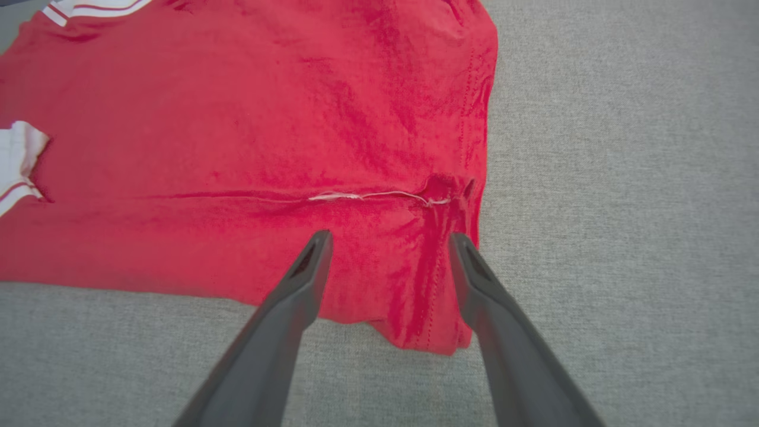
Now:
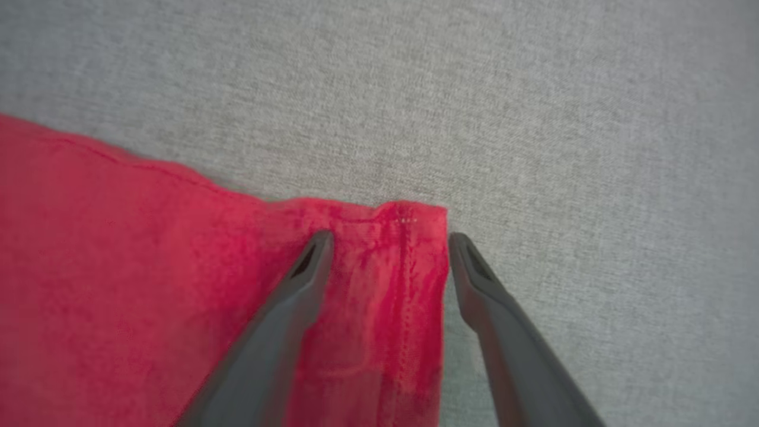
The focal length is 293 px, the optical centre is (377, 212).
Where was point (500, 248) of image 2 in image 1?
[548, 74]
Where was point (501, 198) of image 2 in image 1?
[539, 54]
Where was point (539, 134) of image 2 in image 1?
[549, 27]
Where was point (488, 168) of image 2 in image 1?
[527, 44]
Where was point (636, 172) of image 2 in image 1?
[616, 32]
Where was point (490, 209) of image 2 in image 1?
[535, 59]
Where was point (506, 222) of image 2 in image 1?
[546, 63]
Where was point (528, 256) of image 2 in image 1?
[566, 75]
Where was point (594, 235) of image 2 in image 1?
[603, 61]
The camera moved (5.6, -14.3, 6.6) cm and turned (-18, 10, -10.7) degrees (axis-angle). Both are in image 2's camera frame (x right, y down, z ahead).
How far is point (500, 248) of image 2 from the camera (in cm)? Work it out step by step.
Same point in image 1: (548, 74)
Lens distortion: small
Without the rotation = (548, 74) rotated by (18, -10, 10.7) degrees = (544, -3)
Parallax in y = -3 - 248 = -251 px
Pixels from centre = -3 - 212 = -215 px
Depth = (focal length · move down - pixels from centre · move ahead) / parallax = (293 · (-14.3) - (-215) · 6.6) / (-251) = (-4189.9 - (-1419)) / (-251) = -2770.9 / (-251) = 11.0 cm
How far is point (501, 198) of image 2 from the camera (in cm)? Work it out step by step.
Same point in image 1: (539, 54)
Lens distortion: small
Without the rotation = (539, 54) rotated by (18, -10, 10.7) degrees = (544, -32)
Parallax in y = -32 - 198 = -230 px
Pixels from centre = -32 - 212 = -244 px
Depth = (focal length · move down - pixels from centre · move ahead) / parallax = (293 · (-14.3) - (-244) · 6.6) / (-230) = (-4189.9 - (-1610.4)) / (-230) = -2579.5 / (-230) = 11.2 cm
